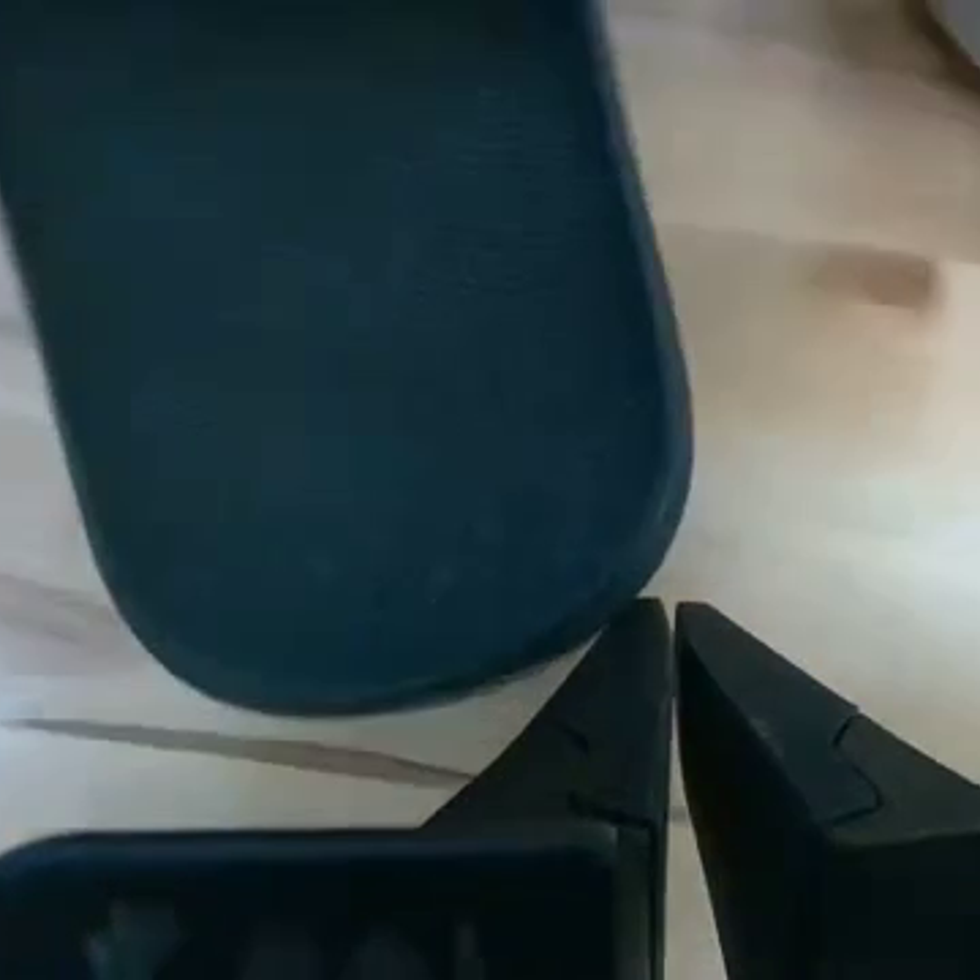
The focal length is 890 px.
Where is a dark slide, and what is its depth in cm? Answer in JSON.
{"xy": [322, 202], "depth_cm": 12.5}
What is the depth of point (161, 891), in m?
0.035
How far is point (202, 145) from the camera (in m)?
0.125
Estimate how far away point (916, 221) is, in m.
0.140
